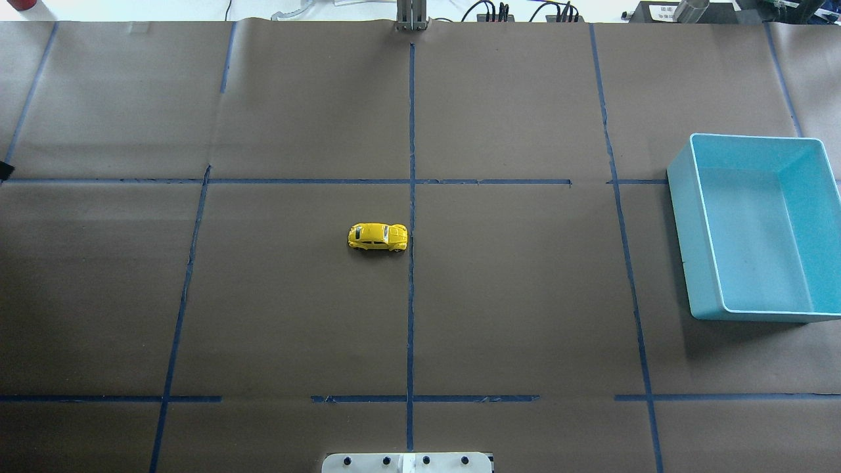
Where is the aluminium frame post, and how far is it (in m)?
(411, 15), 0.991 m
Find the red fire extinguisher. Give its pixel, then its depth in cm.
(18, 4), 116.8 cm
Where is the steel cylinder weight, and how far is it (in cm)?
(687, 11), 107.6 cm
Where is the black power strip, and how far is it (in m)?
(480, 12), 1.183 m
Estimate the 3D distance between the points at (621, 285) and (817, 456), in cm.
38.9
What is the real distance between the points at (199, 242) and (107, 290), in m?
0.17
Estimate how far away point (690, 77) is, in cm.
99.1
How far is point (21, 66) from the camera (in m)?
0.98
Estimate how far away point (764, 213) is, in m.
0.87
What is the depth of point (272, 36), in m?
1.02
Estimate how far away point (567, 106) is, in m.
0.97
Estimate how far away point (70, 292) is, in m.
0.82
